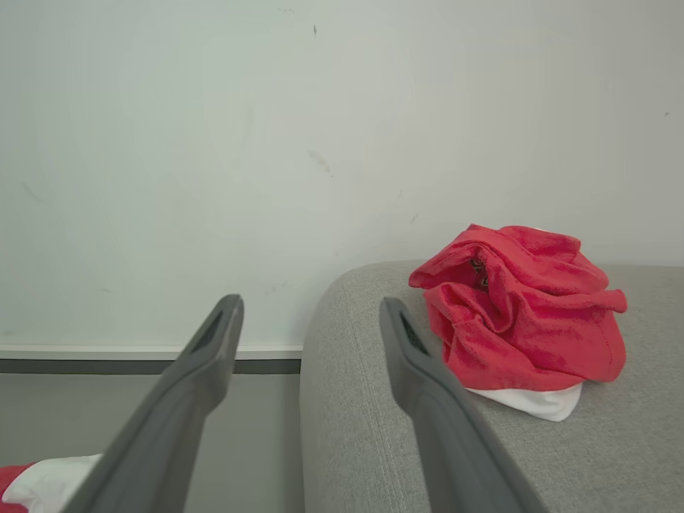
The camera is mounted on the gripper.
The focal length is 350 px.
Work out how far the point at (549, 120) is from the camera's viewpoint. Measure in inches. roughly 21.6 inches
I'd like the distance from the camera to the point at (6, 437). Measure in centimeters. roughly 49.2 centimeters
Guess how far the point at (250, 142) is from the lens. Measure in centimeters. roughly 49.9 centimeters
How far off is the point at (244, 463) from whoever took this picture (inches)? roughly 20.7 inches
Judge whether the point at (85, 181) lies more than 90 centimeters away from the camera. no
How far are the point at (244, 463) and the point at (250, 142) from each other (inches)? roughly 19.8 inches
